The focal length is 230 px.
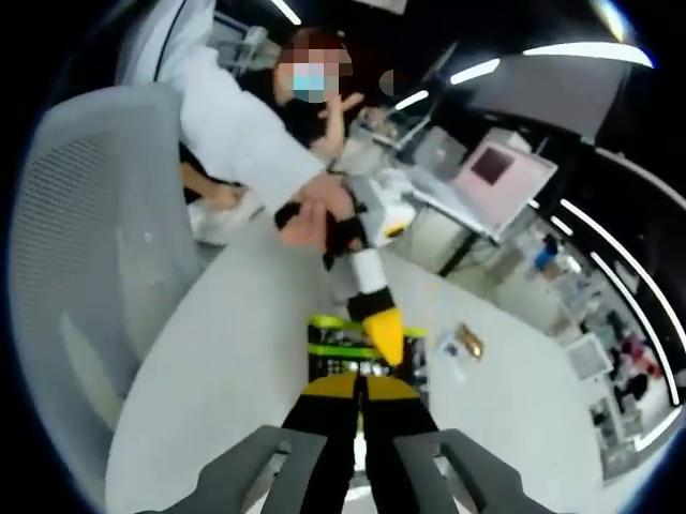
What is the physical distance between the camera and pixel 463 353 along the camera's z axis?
12.19 inches

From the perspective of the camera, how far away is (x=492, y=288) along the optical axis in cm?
281.2

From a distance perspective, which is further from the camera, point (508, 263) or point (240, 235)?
point (508, 263)

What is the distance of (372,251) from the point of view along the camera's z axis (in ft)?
0.585

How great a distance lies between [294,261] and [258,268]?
5.1 cm

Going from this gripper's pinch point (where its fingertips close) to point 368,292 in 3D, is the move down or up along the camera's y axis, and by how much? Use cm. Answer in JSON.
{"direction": "up", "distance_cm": 3.6}

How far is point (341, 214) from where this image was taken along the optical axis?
0.199m

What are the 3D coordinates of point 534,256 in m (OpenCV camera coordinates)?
(2.295, -0.157, 2.320)

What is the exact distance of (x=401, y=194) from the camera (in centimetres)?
24.3

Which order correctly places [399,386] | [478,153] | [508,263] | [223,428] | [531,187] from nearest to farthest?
1. [399,386]
2. [223,428]
3. [531,187]
4. [478,153]
5. [508,263]

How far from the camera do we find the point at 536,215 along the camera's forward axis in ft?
10.393

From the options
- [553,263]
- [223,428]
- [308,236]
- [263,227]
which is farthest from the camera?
[553,263]

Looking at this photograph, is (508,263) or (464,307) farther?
(508,263)

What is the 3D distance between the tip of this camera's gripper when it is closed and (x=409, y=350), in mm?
77

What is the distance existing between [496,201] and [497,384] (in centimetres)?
43.7

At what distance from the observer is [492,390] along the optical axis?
275 mm

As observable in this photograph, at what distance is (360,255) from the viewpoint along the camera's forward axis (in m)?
0.175

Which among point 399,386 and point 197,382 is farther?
point 197,382

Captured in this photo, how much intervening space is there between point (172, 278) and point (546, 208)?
15.540 ft

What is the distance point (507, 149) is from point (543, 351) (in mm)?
625

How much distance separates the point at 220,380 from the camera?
13.9 cm

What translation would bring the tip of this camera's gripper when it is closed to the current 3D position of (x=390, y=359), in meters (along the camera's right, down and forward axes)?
(0.016, 0.019, 0.048)

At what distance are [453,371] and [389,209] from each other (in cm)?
23.1

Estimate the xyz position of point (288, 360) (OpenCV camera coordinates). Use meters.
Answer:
(-0.062, 0.082, 0.186)

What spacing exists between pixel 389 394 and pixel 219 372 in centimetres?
14.1

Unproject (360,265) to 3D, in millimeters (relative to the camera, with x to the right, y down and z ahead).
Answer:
(2, -3, 175)

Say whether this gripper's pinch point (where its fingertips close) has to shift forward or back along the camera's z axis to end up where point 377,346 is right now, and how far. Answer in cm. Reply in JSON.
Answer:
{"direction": "forward", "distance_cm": 4.8}
